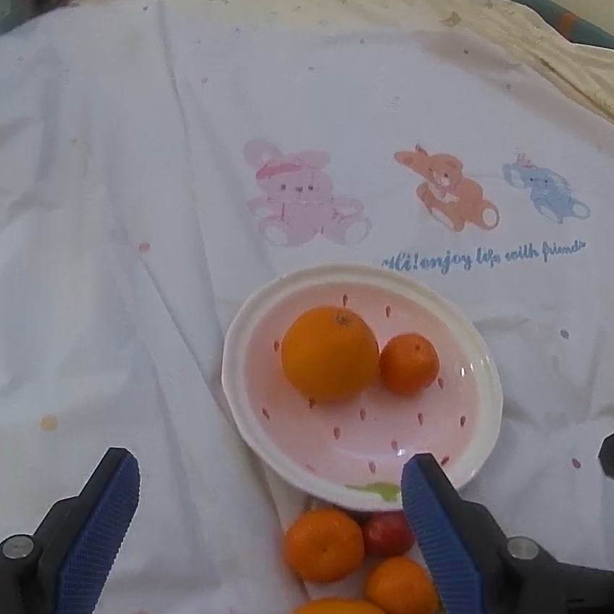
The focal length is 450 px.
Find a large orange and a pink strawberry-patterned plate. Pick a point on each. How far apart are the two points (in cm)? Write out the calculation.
Large orange: at (328, 346), depth ≈ 27.0 cm
Pink strawberry-patterned plate: at (344, 451), depth ≈ 28.1 cm
Difference in the image plane ≈ 6.9 cm
Depth difference = 28.1 − 27.0 = 1.1 cm
Straight-line distance = √(difference in the image plane² + depth difference²) = √(6.9² + 1.1²) = 7.0 cm
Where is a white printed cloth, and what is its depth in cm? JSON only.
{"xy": [130, 163], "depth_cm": 39.8}
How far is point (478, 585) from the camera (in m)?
0.064
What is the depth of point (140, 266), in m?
0.331
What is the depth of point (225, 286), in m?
0.338
